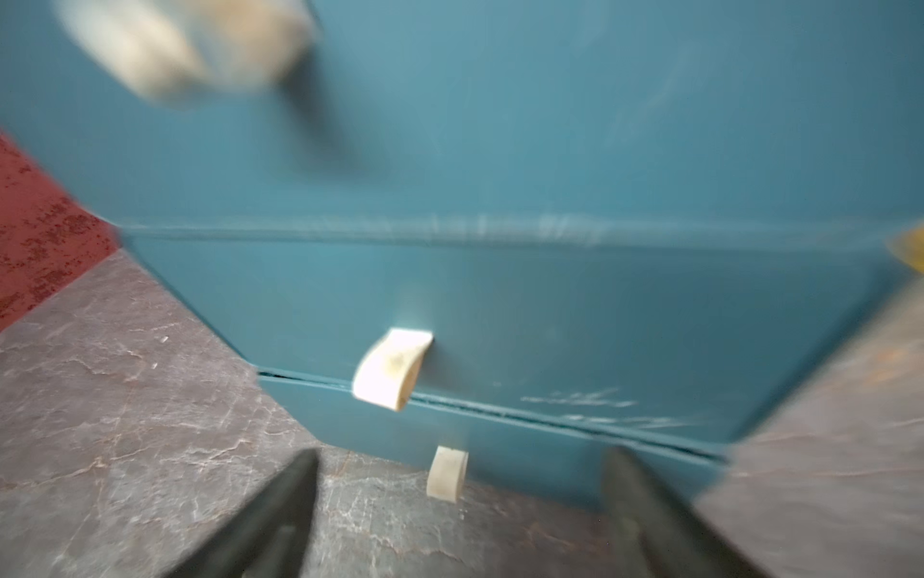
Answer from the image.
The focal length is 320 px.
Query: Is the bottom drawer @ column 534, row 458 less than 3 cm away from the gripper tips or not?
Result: no
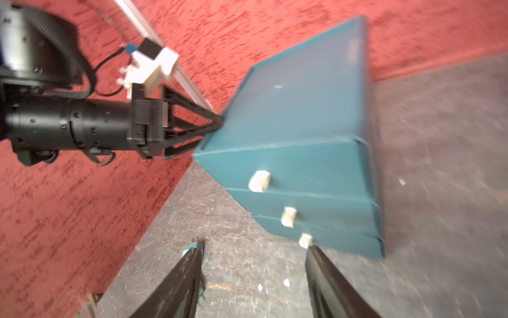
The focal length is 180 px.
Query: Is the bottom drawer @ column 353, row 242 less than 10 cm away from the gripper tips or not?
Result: no
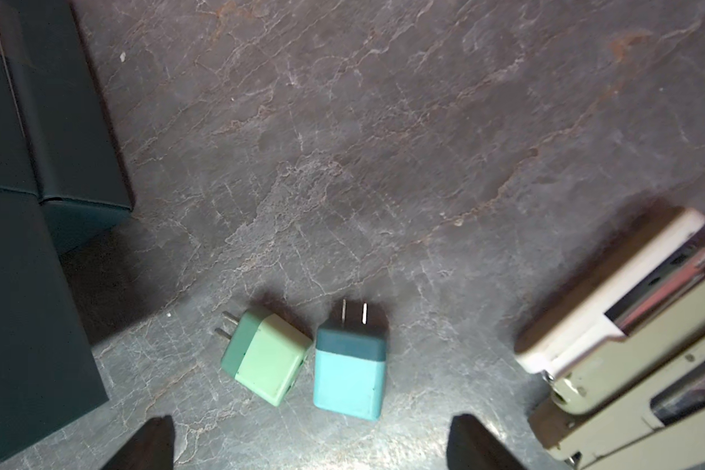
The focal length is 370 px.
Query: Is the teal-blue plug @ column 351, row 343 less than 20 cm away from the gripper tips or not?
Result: yes
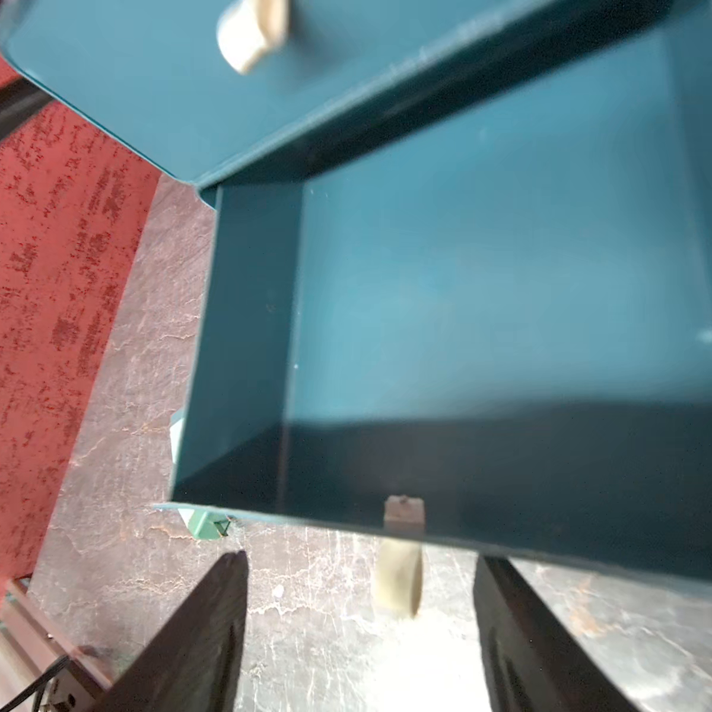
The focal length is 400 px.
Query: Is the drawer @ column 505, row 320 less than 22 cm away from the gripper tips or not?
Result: yes
